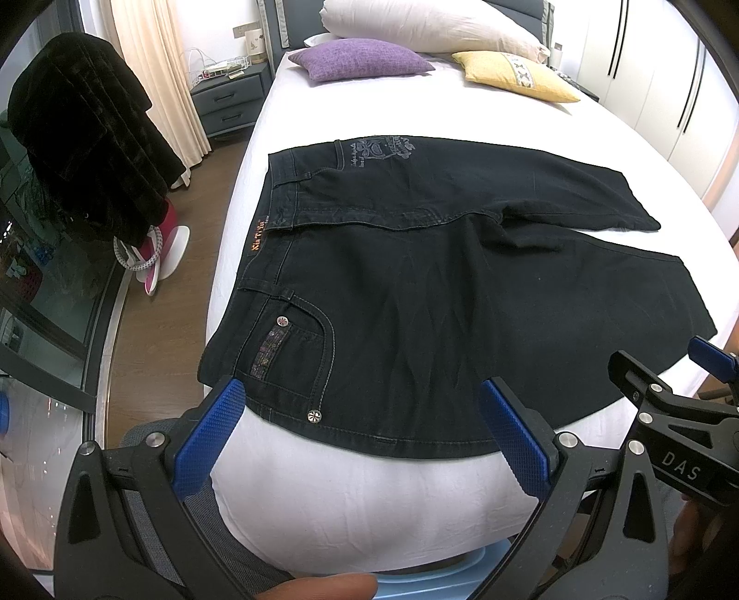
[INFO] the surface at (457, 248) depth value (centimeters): 28.3
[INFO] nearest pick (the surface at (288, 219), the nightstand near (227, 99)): surface at (288, 219)
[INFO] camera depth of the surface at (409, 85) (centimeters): 66.3
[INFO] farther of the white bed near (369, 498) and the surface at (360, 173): surface at (360, 173)
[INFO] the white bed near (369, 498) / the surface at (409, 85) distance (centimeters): 95.0
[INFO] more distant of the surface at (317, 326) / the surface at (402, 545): surface at (317, 326)
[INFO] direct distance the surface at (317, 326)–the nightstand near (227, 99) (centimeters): 174.8
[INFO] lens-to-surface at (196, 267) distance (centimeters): 104.3
